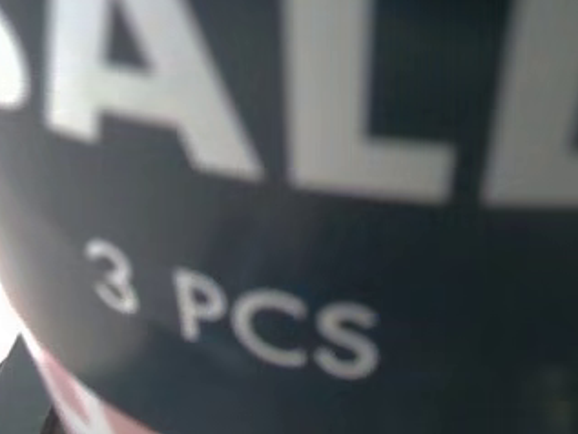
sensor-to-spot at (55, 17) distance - 0.038 metres
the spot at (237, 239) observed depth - 0.041 metres
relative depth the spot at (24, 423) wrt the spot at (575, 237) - 0.024 metres
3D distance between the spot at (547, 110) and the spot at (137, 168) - 0.022 metres
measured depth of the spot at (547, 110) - 0.034 metres
